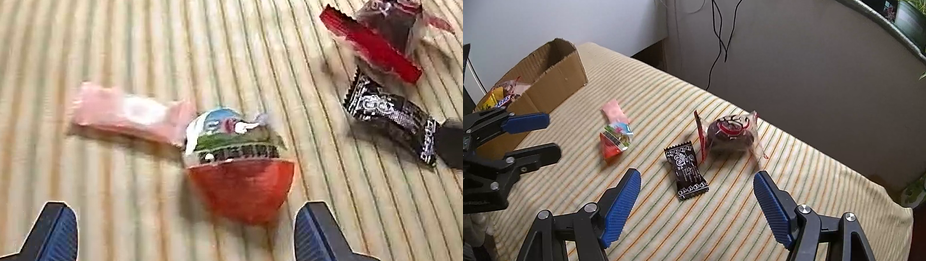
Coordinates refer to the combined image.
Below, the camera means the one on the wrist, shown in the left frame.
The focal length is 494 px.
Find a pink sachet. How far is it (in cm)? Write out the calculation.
Pixel: (126, 112)
Edge pixels: (68, 103), (187, 124)
Size in pixels = √((187 - 68)² + (124 - 103)²) = 121 px
Real size ≈ 4.9 cm
Depth = focal length · real size / size in pixels = 494 · 4.9 / 121 = 20.0 cm
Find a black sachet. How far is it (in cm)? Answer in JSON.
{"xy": [392, 116], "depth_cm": 20.2}
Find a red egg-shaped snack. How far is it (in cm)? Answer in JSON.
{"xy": [238, 164], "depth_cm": 16.9}
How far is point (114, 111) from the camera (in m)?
0.19
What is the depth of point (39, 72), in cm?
20.6
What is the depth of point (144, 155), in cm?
18.6
